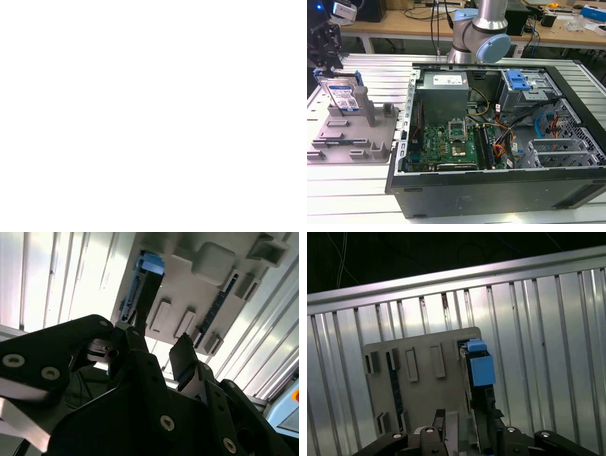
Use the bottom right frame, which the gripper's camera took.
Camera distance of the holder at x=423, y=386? Roughly 32.2 cm.
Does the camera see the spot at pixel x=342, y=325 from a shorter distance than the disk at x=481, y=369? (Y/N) N.
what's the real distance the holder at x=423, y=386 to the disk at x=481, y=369 Roughly 17.9 cm.
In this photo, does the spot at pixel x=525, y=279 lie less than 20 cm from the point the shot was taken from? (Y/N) N.
